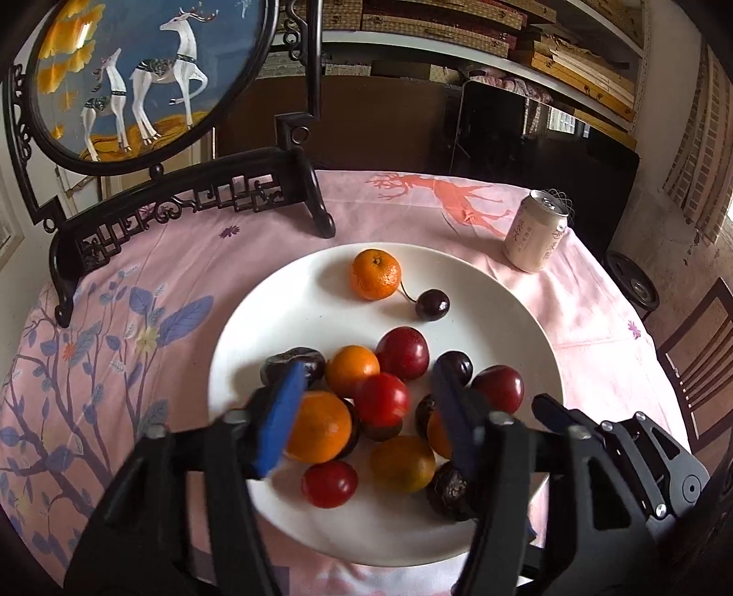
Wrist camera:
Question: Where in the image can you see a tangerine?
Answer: (376, 274)

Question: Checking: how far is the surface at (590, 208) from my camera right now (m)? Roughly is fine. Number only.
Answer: 0.96

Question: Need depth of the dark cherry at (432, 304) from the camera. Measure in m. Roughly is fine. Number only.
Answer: 0.23

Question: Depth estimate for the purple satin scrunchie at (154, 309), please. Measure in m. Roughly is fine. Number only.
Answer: purple satin scrunchie not found

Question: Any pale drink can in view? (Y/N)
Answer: Y

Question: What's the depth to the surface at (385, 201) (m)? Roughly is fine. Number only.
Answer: 0.39

